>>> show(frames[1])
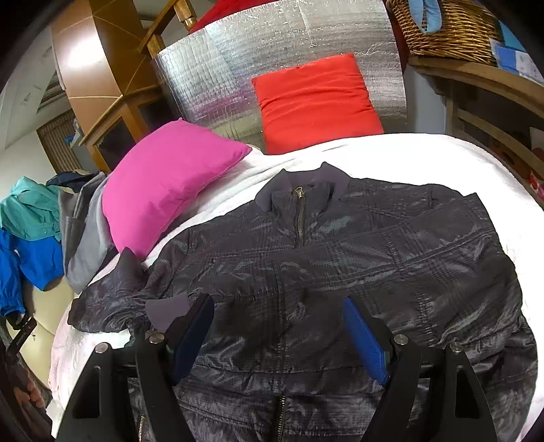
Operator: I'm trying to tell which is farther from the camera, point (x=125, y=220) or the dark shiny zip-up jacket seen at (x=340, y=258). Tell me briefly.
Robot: The more distant is point (x=125, y=220).
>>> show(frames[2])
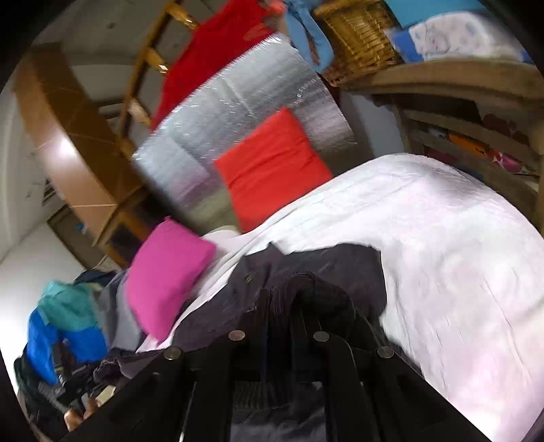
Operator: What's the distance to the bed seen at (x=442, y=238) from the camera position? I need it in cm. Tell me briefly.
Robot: Roughly 25.8cm from the viewpoint.
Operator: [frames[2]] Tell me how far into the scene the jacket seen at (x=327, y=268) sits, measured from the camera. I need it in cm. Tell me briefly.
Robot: Roughly 32.1cm.
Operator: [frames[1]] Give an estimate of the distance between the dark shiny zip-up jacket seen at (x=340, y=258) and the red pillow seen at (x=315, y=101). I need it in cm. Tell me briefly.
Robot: 57.1cm or so.
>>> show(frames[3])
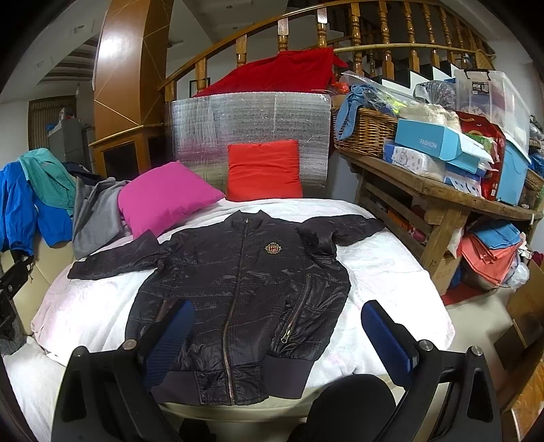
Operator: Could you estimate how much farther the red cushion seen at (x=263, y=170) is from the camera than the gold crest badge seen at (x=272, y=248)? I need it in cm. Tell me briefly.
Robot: Roughly 48.0cm farther from the camera.
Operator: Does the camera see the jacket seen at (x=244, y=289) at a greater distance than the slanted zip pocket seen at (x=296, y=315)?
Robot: Yes
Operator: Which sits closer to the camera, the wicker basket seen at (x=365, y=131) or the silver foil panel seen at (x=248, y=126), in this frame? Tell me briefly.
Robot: The wicker basket, it seems.
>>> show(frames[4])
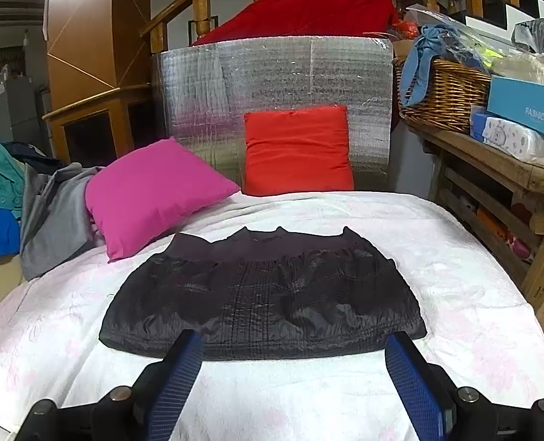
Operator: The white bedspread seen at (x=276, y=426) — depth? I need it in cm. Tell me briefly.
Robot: It's 31.8cm away.
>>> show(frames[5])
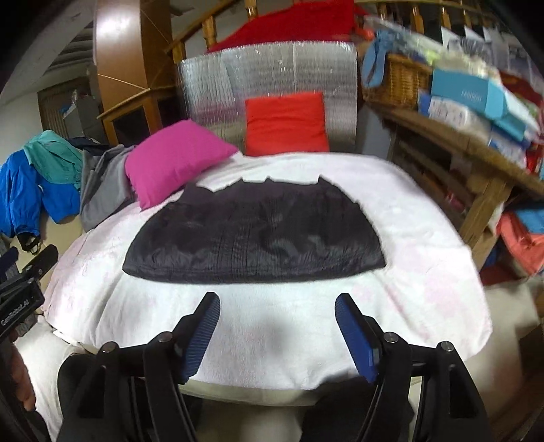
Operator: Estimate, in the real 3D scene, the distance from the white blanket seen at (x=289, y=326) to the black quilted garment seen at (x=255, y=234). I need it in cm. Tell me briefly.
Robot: ~16.5cm
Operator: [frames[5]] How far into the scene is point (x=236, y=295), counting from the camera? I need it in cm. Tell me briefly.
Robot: Its depth is about 34.4cm.
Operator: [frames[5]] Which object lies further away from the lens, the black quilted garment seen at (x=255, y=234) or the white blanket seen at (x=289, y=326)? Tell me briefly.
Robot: The black quilted garment is the more distant one.
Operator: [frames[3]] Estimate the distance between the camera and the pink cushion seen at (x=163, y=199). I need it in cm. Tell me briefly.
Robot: Close to 69.8cm.
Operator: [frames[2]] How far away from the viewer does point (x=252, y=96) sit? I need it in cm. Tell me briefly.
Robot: 71.9cm or so.
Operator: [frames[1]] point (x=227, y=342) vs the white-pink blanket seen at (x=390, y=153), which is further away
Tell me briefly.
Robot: I think the white-pink blanket seen at (x=390, y=153).
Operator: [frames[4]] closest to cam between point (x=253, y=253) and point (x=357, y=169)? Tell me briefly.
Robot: Point (x=253, y=253).
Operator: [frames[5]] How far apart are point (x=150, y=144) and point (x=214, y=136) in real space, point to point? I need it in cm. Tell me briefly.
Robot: About 25.4cm apart.
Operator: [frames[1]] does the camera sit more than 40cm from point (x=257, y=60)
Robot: Yes
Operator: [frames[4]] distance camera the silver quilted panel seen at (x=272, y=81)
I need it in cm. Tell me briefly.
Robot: 113.1cm, roughly.
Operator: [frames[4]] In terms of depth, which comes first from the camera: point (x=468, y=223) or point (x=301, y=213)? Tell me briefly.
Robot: Point (x=301, y=213) sits closer.
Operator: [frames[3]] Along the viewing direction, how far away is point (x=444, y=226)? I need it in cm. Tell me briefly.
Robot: Estimated at 58.8cm.
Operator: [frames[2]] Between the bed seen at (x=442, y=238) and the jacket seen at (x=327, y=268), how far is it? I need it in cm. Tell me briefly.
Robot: 20.4cm or so.
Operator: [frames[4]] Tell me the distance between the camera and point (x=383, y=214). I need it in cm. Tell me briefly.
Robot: 81.5cm from the camera.
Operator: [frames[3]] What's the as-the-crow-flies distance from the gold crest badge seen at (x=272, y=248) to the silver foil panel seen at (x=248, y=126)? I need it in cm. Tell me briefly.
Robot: roughly 85.9cm
